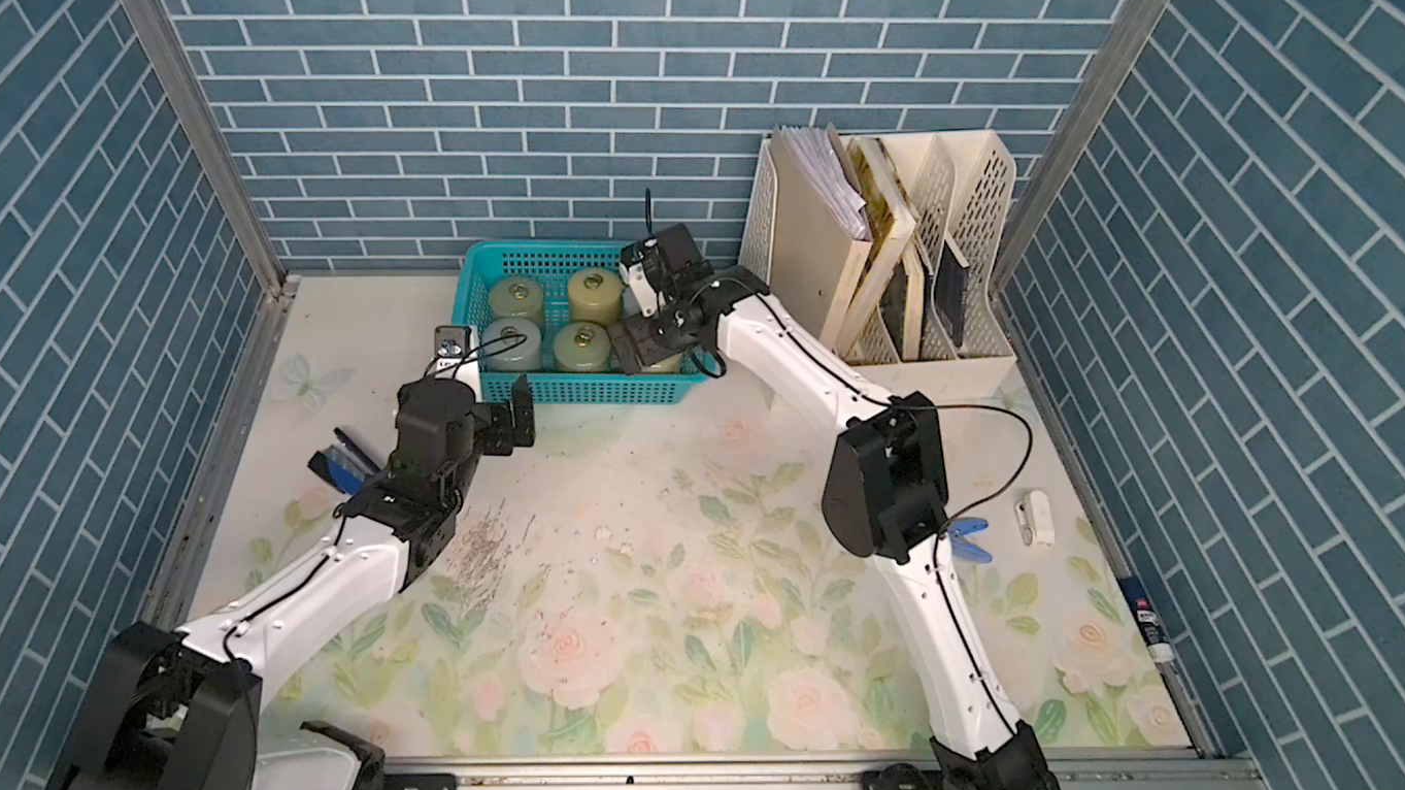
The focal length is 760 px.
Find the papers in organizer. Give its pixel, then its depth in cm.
(817, 154), 96.3 cm
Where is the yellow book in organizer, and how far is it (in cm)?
(880, 221), 94.4 cm
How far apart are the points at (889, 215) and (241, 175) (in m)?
0.91
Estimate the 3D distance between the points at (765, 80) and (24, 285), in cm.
87.8
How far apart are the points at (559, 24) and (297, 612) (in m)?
0.75
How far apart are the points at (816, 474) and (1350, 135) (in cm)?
62.2
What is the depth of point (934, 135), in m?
1.04
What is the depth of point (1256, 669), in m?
0.78
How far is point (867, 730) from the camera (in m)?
0.81
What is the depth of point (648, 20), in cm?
94.2
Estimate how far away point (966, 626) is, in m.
0.66
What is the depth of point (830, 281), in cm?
88.8
